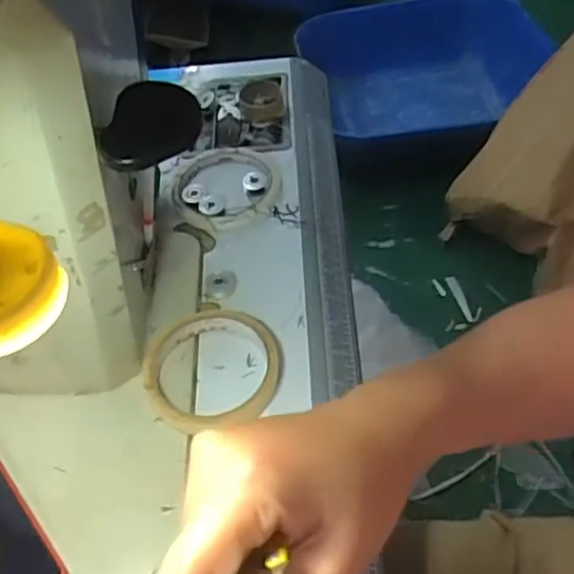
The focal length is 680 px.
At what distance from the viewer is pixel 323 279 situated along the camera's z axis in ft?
1.748

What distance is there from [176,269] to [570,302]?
0.934 ft

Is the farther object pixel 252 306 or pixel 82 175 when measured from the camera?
pixel 252 306

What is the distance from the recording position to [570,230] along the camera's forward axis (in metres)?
1.305

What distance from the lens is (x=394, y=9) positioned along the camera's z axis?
190.4cm

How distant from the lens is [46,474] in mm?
418

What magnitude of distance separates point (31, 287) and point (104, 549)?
29.5 cm

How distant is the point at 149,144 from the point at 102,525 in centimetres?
23.4

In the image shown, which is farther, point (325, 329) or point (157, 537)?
point (325, 329)

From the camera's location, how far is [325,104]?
0.673 meters

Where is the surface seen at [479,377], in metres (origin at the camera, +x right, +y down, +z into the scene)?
(0.085, 0.040, 0.304)

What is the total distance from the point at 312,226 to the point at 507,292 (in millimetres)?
951

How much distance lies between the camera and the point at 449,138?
1510 mm

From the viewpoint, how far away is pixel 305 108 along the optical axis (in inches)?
25.34

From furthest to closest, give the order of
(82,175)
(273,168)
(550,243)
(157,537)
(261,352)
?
(550,243) → (273,168) → (261,352) → (157,537) → (82,175)

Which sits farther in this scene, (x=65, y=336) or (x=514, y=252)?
(x=514, y=252)

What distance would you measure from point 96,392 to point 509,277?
1.106m

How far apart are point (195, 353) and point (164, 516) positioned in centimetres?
11.9

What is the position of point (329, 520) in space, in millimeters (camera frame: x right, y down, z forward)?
(14, 77, 223)

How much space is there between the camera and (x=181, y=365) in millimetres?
477

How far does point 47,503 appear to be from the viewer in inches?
16.01

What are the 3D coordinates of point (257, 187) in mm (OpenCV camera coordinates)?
(-25, -84, 575)

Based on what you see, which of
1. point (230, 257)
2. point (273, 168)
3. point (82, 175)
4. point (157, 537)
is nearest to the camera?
point (82, 175)
